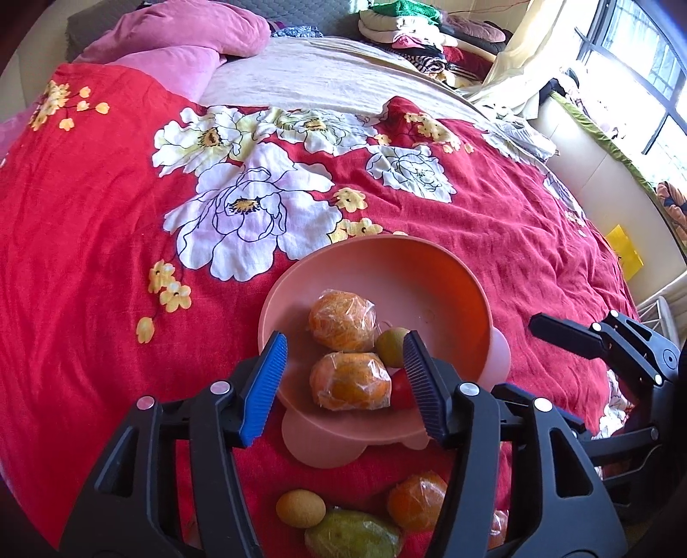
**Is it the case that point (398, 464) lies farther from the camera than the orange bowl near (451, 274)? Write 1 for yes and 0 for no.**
0

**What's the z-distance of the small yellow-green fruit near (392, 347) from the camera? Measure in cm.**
The depth is 15.6 cm.

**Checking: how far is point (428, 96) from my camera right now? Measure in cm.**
Its depth is about 56.1 cm.

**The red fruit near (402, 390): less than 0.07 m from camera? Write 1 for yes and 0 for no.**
0

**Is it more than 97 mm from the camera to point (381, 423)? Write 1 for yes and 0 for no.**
1

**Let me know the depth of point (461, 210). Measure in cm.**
24.5 cm.

